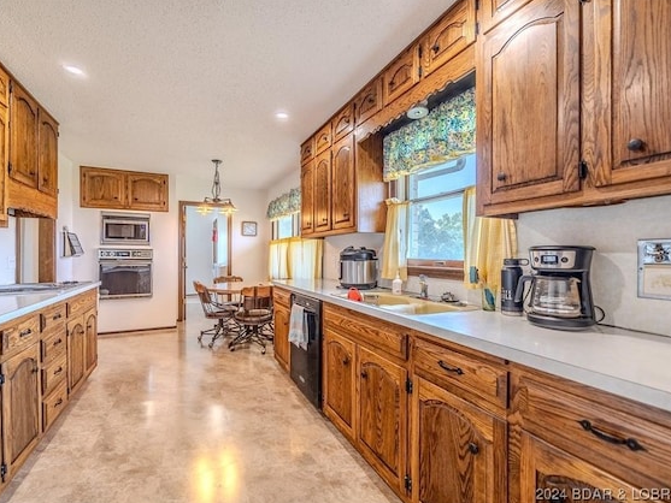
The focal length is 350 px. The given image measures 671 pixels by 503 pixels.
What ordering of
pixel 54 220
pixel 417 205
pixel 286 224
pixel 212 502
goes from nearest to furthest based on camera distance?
pixel 212 502, pixel 417 205, pixel 54 220, pixel 286 224

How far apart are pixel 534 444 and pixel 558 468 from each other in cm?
8

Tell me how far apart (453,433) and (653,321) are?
0.82 m

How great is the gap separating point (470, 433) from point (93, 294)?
11.5 ft

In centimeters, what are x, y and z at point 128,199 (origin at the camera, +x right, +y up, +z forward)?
(-306, 77, 505)

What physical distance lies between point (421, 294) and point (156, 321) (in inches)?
175

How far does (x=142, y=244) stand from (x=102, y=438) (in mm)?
3459

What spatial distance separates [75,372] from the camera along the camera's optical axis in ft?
9.03

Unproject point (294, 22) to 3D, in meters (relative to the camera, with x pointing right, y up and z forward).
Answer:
(-0.22, 1.24, 1.89)

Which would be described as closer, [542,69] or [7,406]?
[542,69]

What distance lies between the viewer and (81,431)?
2314 millimetres

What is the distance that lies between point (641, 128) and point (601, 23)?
38cm

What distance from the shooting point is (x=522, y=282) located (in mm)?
1547

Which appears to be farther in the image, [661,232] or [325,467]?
[325,467]

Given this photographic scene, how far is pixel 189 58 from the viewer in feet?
7.20

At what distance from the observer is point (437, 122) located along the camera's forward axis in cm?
215

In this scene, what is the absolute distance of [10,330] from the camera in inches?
67.2

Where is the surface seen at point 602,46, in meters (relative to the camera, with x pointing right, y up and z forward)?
(0.85, 0.66, 1.16)

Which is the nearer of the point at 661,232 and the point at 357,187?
the point at 661,232

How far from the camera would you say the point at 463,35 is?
1731mm

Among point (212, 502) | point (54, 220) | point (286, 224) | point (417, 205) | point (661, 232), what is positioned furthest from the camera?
point (286, 224)

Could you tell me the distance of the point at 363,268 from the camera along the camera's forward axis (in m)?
2.85

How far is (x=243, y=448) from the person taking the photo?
7.10 feet
